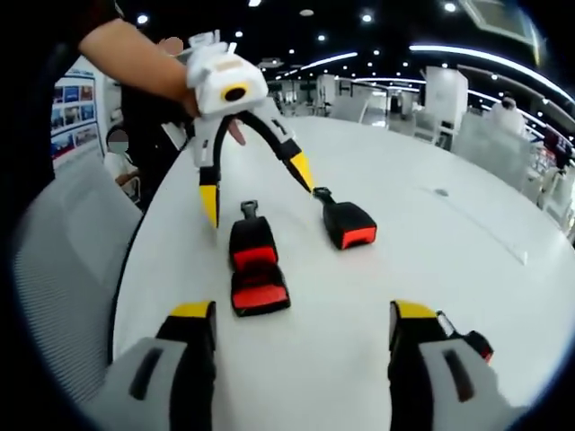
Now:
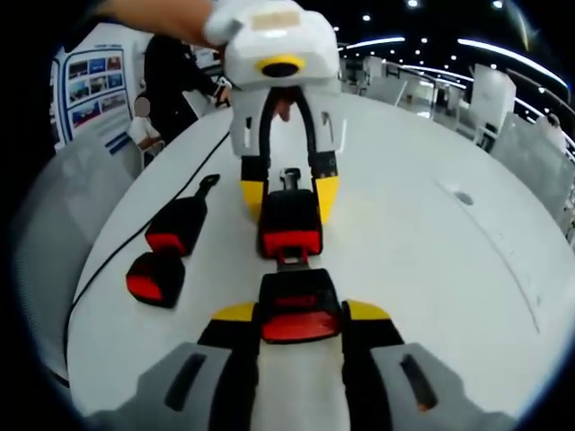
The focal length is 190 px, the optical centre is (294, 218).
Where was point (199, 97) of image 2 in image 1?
[176, 129]
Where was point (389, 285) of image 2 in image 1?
[418, 249]
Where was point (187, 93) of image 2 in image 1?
[165, 126]
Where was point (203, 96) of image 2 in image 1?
[178, 128]
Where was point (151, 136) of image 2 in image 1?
[127, 172]
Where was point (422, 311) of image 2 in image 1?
[442, 258]
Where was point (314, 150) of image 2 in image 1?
moved
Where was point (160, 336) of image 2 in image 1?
[286, 337]
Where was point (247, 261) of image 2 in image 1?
[329, 256]
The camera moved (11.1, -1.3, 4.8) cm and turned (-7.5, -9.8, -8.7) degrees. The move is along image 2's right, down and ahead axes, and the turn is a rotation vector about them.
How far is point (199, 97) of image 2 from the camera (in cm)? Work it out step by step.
In image 1: (176, 129)
Lens distortion: too large to triangulate
Depth by eye ≈ 92.7 cm
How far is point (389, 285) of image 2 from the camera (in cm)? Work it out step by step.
In image 1: (418, 249)
Lens distortion: too large to triangulate
Depth by eye ≈ 13.3 cm
